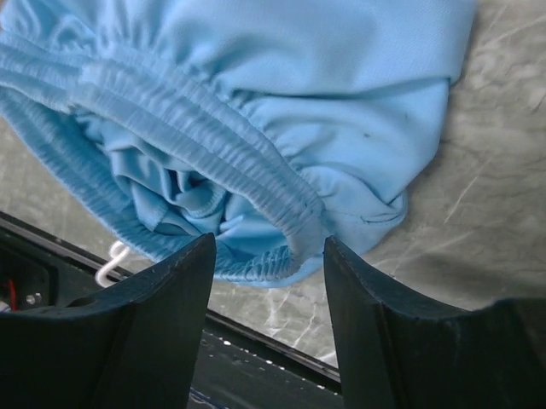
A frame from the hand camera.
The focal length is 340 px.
Along the viewing direction, how far away is the gathered waistband near [281, 204]?
A. 4.4 inches
B. 6.7 inches
C. 2.8 inches
B. 6.7 inches
Estimate the distance that separates the spot at pixel [229, 222] and the gathered waistband near [281, 204].
A. 1.0 inches
B. 3.1 inches
C. 1.8 inches
B. 3.1 inches
Find the distance between the spot at pixel [440, 247] and the camera.
A. 4.4 inches
B. 7.7 inches
B. 7.7 inches
Distance of the spot at pixel [43, 174] from the lens?
A. 13.5 inches
B. 7.5 inches
A. 13.5 inches
Can you see whether the spot at pixel [148, 279] or the spot at pixel [268, 79] is farther from the camera?
A. the spot at pixel [148, 279]
B. the spot at pixel [268, 79]
B. the spot at pixel [268, 79]
From where this photo was taken, how far away is the spot at pixel [299, 149]?
A. 7.4 inches
B. 13.3 inches
A. 7.4 inches
